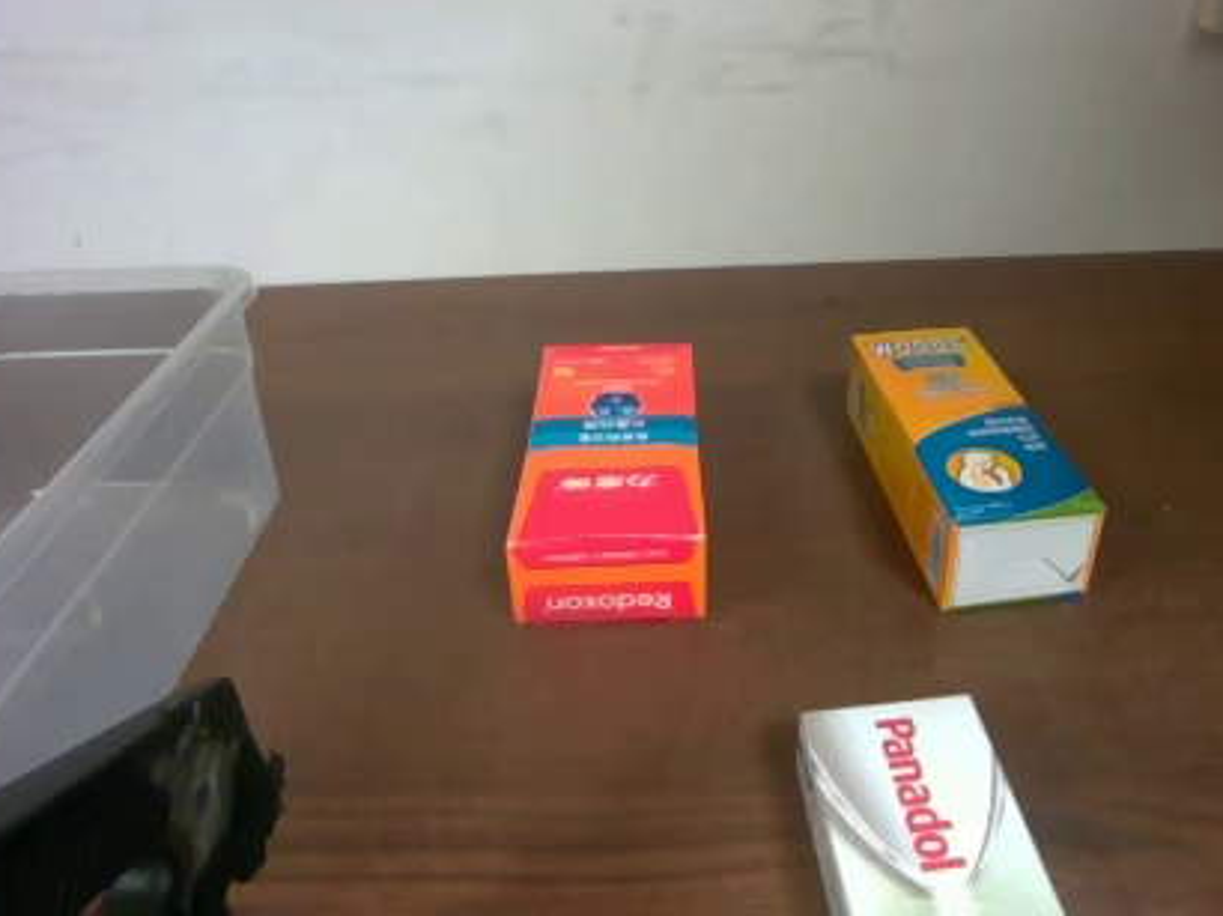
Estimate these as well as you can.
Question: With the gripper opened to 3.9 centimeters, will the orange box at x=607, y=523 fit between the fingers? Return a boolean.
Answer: false

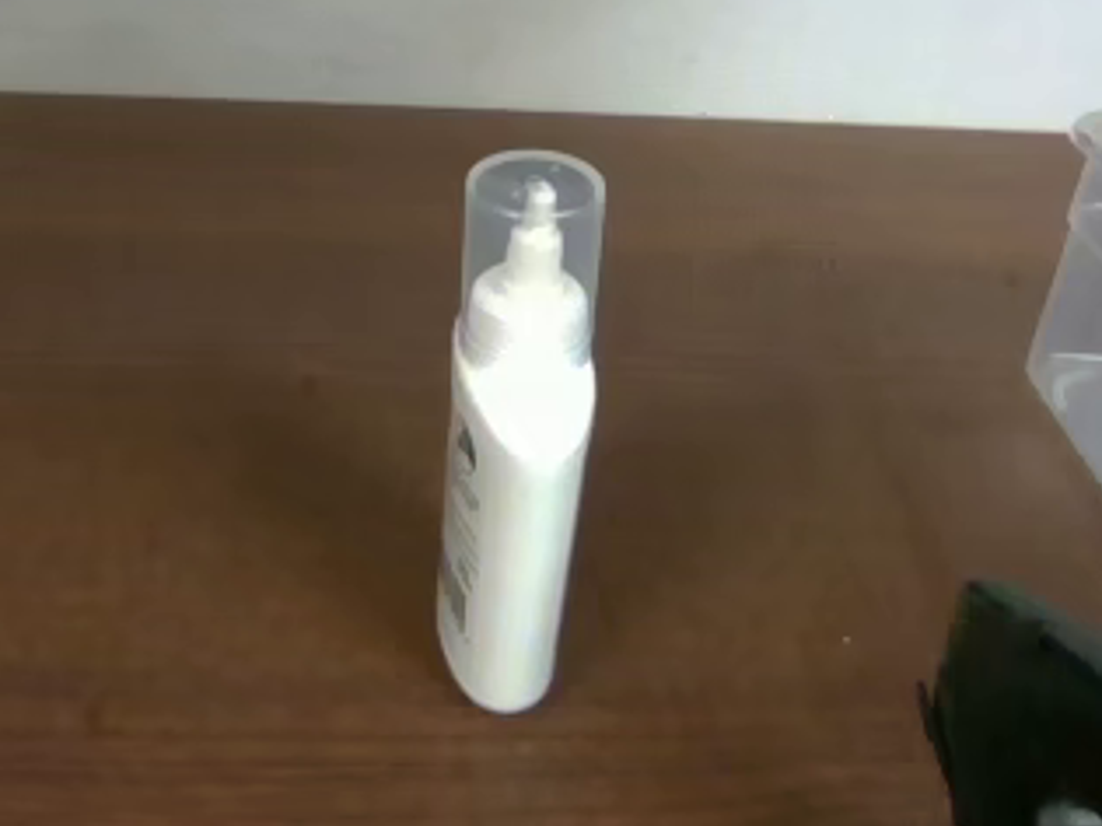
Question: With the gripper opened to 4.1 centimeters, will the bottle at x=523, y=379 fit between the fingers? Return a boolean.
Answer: true

